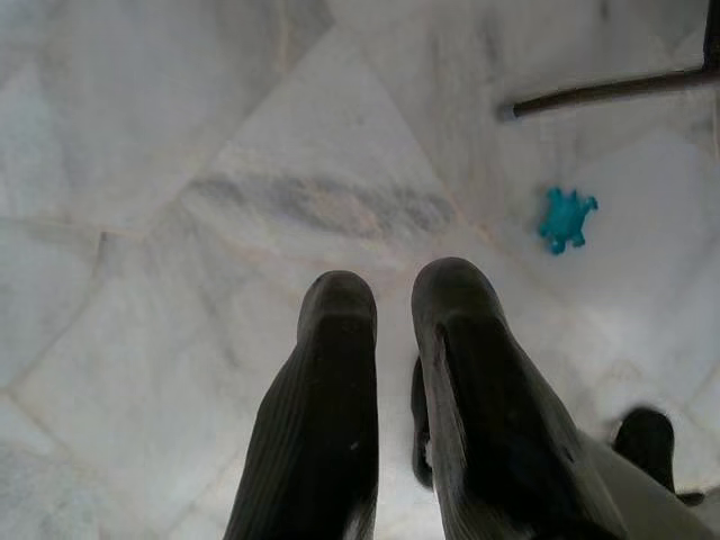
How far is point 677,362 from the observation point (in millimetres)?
630

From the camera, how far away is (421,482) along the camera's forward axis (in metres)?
0.634

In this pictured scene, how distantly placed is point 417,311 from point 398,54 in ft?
2.148

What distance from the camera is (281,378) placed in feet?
0.227

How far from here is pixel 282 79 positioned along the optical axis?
668mm

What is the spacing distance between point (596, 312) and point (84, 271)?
0.739 m

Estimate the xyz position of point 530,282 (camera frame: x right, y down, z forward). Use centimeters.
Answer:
(22.9, 1.5, 63.6)

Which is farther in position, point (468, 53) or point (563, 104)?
point (468, 53)

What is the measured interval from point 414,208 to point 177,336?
38.8 cm

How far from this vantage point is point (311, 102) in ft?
2.179

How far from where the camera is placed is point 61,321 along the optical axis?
2.193 ft

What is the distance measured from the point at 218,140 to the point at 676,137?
2.146 ft

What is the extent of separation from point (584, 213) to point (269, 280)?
0.447 metres

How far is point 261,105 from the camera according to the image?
66.8cm

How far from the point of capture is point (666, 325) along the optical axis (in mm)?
631

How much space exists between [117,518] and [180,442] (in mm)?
142

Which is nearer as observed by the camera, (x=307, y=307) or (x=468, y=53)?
(x=307, y=307)

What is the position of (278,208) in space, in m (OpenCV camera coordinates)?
(-0.126, -0.092, 0.659)

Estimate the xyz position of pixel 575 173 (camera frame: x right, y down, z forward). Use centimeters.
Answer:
(29.4, -13.9, 63.8)

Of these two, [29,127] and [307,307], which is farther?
[29,127]

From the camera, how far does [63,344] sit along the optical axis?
0.667 meters

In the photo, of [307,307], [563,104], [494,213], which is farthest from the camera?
[494,213]

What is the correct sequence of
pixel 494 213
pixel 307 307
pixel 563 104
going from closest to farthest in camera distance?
pixel 307 307 → pixel 563 104 → pixel 494 213
